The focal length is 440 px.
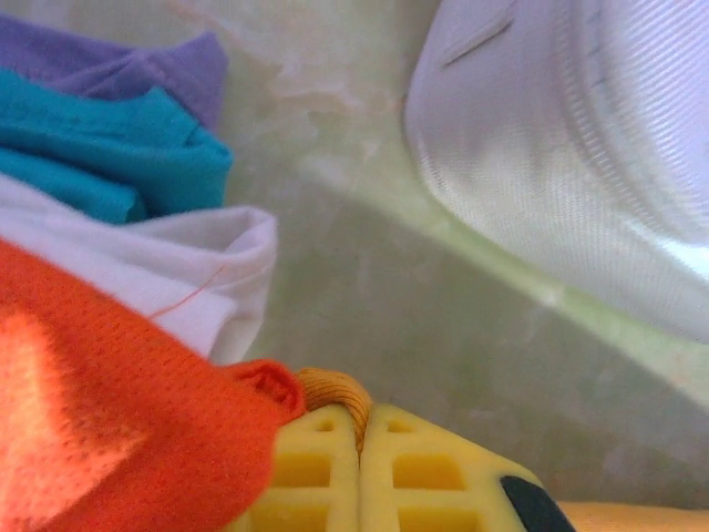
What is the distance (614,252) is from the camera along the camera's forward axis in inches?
5.02

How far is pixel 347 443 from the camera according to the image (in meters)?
0.07

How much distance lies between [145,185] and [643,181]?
0.390 ft

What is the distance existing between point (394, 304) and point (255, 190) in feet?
0.23

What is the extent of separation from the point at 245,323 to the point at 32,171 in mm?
61

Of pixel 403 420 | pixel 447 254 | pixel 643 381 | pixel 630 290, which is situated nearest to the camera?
pixel 403 420

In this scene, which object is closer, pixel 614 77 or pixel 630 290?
pixel 614 77

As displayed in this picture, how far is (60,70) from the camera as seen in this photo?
0.12 m

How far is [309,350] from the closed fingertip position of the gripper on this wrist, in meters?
0.07

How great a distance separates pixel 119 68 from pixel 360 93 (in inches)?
3.11

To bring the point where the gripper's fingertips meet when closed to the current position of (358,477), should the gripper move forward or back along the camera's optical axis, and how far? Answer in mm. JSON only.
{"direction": "back", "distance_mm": 32}

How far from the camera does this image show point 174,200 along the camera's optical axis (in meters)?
0.12

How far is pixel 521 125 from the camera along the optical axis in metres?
0.11

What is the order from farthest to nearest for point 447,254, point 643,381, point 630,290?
point 643,381 → point 447,254 → point 630,290

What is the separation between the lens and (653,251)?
0.380 feet

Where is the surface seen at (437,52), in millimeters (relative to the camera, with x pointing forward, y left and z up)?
(148, -28, 73)

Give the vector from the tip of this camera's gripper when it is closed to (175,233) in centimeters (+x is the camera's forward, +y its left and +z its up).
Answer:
(1.5, 4.7, 3.8)

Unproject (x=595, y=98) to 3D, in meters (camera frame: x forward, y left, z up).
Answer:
(0.086, -0.048, 0.033)

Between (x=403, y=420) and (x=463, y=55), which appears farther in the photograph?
(x=463, y=55)

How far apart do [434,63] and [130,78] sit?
95 millimetres

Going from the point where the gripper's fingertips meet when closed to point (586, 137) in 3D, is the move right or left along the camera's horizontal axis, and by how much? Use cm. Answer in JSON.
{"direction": "right", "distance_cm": 4.9}

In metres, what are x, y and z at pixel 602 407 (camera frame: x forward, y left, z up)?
(0.215, -0.123, -0.071)

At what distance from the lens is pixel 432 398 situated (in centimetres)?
18.2

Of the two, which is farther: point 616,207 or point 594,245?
point 594,245

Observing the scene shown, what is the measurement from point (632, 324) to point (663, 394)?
0.05 m

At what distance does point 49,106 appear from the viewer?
0.10 metres

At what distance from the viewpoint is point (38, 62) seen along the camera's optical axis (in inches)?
4.61
